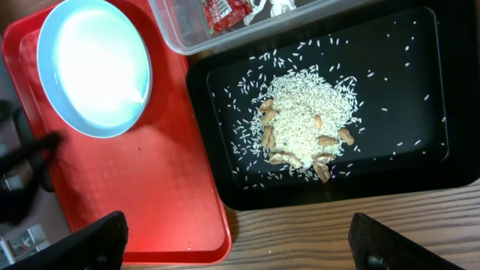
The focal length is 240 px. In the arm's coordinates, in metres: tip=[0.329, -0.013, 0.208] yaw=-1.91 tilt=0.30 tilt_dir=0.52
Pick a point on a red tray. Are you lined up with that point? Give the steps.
Red tray: pixel (137, 172)
Going straight down, the gripper lands at: (278, 124)
Error right in the picture ~ -0.211 m
Error up in the picture ~ -0.089 m
Picture right, in the arm's axes = (cos(yaw), sin(yaw)) = (cos(-1.91), sin(-1.91)) = (-0.333, -0.943)
Picture up, in the arm's axes = (-sin(yaw), cos(yaw)) = (0.943, -0.333)
Move = error right * picture right + error up * picture up = -0.211 * (-0.333, -0.943) + (-0.089) * (0.943, -0.333) = (-0.014, 0.229) m
Target = tip + move = (0.329, -0.013) + (-0.014, 0.229) = (0.315, 0.216) m
Length of the move = sqrt((-0.014)**2 + 0.229**2) = 0.229 m
Lined up (within 0.02 m)? 0.229 >= 0.02, so no
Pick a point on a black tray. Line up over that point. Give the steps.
Black tray: pixel (379, 26)
Going straight down, the gripper lands at: (278, 124)
Error right in the picture ~ 0.097 m
Error up in the picture ~ 0.109 m
Picture right, in the arm's axes = (cos(yaw), sin(yaw)) = (cos(-1.91), sin(-1.91)) = (-0.333, -0.943)
Picture up, in the arm's axes = (-sin(yaw), cos(yaw)) = (0.943, -0.333)
Move = error right * picture right + error up * picture up = 0.097 * (-0.333, -0.943) + 0.109 * (0.943, -0.333) = (0.070, -0.128) m
Target = tip + move = (0.329, -0.013) + (0.070, -0.128) = (0.399, -0.141) m
Length of the move = sqrt(0.070**2 + (-0.128)**2) = 0.146 m
Lined up already (within 0.02 m)? 0.146 >= 0.02, so no
